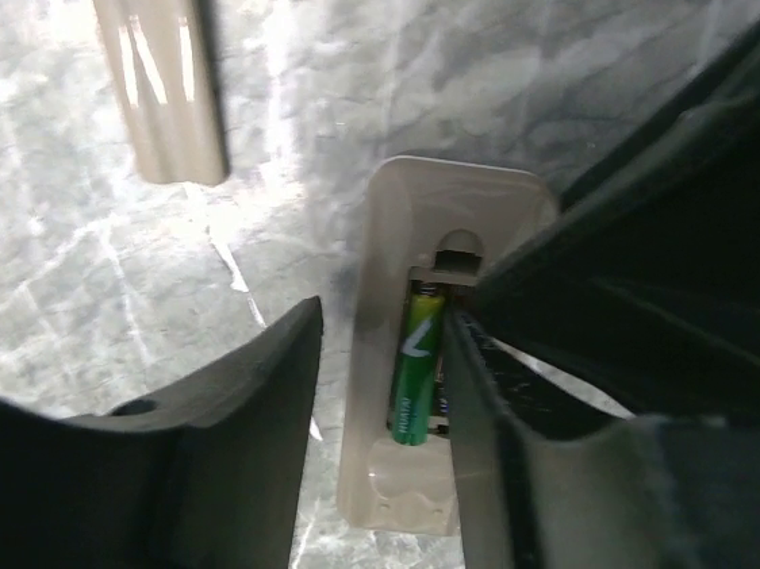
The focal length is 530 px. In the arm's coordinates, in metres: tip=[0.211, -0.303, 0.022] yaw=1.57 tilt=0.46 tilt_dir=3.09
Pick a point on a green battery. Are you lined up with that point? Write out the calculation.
Green battery: pixel (419, 349)
Going straight down, the gripper lands at: (383, 310)
Gap right in the picture ≈ 0.010 m
Gap up in the picture ≈ -0.005 m
Picture right, in the arm's axes = (cos(yaw), sin(yaw)) = (cos(1.57), sin(1.57)) = (0.001, 1.000)
Picture up, in the arm's axes = (-sin(yaw), cos(yaw)) = (-1.000, 0.001)
Move = gap right × picture right + gap up × picture up = 0.010 × (0.001, 1.000) + (-0.005) × (-1.000, 0.001) = (0.005, 0.010) m
New position = tip + move = (0.211, -0.303) + (0.005, 0.010) = (0.216, -0.293) m
Length of the move = √(0.005² + 0.010²) = 0.011 m
Lined up (within 0.02 m)? 0.011 < 0.02, so yes
